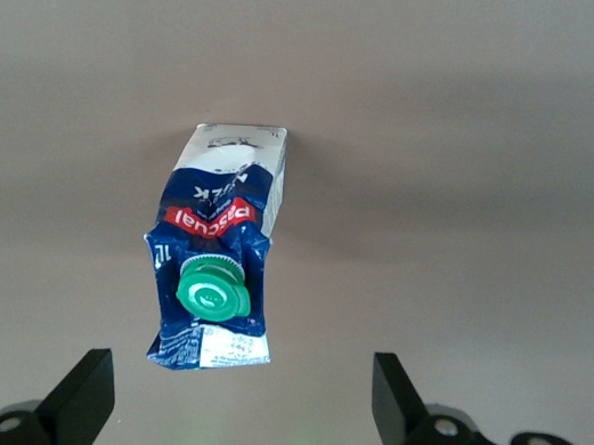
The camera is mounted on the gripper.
Own-frame vertical end effector shift toward the milk = up
the milk horizontal side vs hand = left
the milk forward offset from the gripper tips along the approach axis = 0.04 meters
